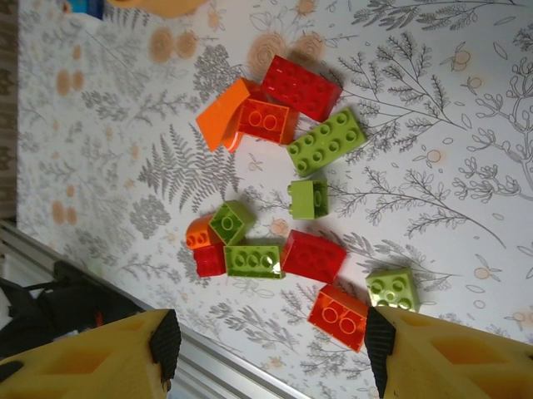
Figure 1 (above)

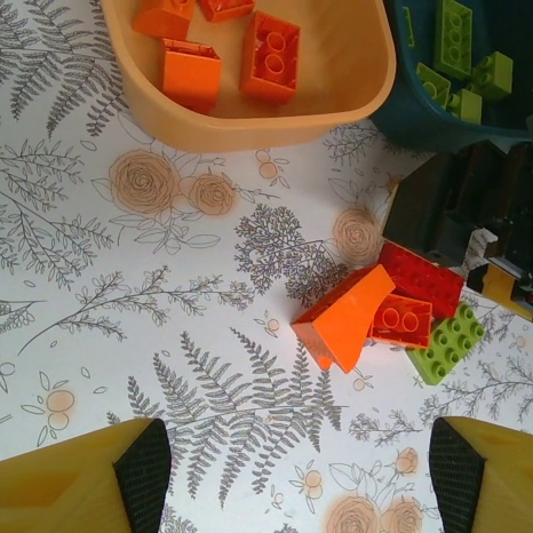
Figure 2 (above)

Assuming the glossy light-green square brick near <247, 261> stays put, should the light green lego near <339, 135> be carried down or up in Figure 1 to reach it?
down

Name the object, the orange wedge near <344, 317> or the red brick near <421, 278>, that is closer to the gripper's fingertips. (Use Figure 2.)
orange wedge

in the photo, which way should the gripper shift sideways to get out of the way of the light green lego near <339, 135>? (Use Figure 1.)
left

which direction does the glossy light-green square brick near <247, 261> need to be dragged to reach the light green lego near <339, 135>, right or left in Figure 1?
right

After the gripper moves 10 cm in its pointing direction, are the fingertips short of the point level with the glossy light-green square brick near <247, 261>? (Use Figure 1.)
yes

